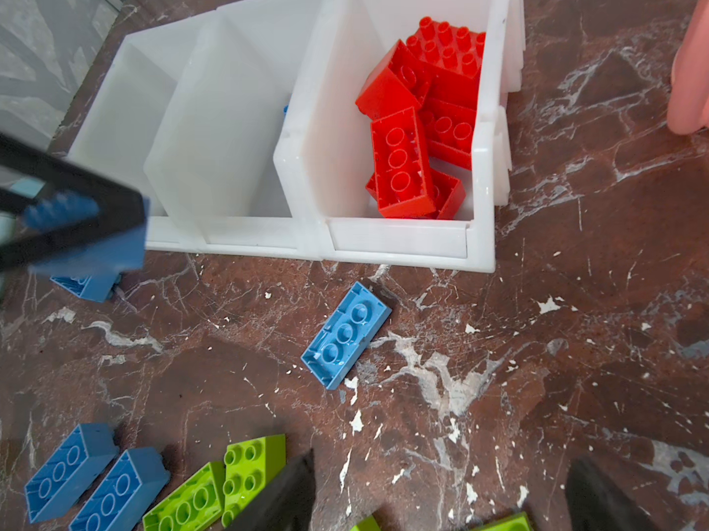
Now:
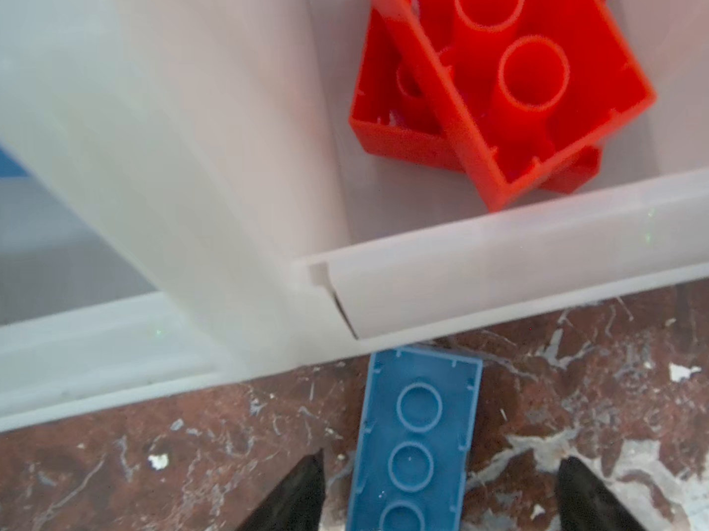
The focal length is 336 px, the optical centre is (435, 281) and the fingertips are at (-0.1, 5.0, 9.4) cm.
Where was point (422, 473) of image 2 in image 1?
[347, 337]
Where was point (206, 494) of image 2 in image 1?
[276, 313]
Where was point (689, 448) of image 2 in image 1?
[462, 366]
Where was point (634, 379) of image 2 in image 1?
[449, 325]
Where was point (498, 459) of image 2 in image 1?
[381, 339]
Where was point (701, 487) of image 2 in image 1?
[460, 386]
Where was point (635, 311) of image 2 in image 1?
[460, 295]
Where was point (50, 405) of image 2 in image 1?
[247, 245]
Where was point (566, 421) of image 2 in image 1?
[413, 333]
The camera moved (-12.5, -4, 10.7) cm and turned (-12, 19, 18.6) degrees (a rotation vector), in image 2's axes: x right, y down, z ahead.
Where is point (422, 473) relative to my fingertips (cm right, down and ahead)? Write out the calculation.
In image 1: (347, 337)
Lens distortion: small
Corrected for the turn = (347, 337) rotated by (12, -19, -18.6) degrees = (232, 318)
Shift in x = 232 - 422 = -190 px
Pixels from centre = 232 - 435 = -203 px
Depth = (focal length · move right - pixels from centre · move ahead) / shift = (336 · (-12.5) - (-203) · 10.7) / (-190) = (-4200 - (-2172.1)) / (-190) = -2027.9 / (-190) = 10.7 cm
Right of the camera ≈ -0.4 cm
Down from the camera ≈ 5.8 cm
Offset = (right, down, depth) - fingertips = (-0.4, 5.8, 10.7) - (-0.1, 5.0, 9.4) = (-0.3, 0.8, 1.3) cm
Is that point where the fingertips would close? maybe
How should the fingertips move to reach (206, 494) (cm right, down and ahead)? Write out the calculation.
In image 1: (276, 313)
Lens distortion: small
Corrected for the turn = (276, 313) rotated by (12, -19, -18.6) degrees = (126, 324)
Shift in y = 324 - 494 = -170 px
Pixels from centre = 324 - 281 = 43 px
Depth = (focal length · move down - pixels from centre · move ahead) / shift = (336 · (-4) - 43 · 10.7) / (-170) = (-1344 - 460.1) / (-170) = -1804.1 / (-170) = 10.6 cm
Right of the camera ≈ -7.2 cm
Down from the camera ≈ 6.3 cm
Offset = (right, down, depth) - fingertips = (-7.2, 6.3, 10.6) - (-0.1, 5.0, 9.4) = (-7.1, 1.3, 1.2) cm
Is that point where the fingertips would close? no
